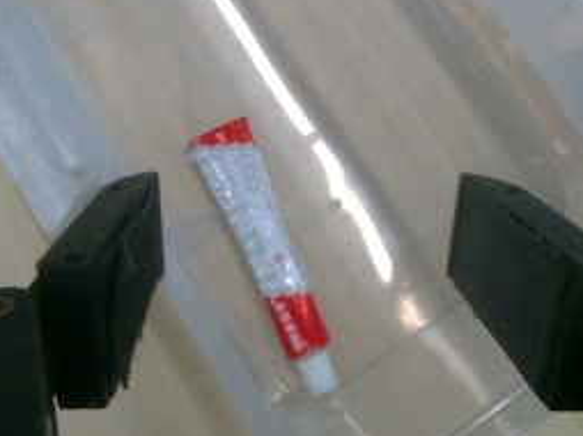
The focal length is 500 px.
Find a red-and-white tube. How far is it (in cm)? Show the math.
Pixel: (260, 242)
Endpoints: (212, 129), (336, 380)
Size in pixels = √((336 - 212)² + (380 - 129)²) = 280 px
Physical size ≈ 12.9 cm
Depth = focal length · physical size / size in pixels = 500 · 12.9 / 280 = 23.0 cm
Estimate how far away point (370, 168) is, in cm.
24.9
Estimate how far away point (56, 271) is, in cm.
6.6
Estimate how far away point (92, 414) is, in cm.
22.3
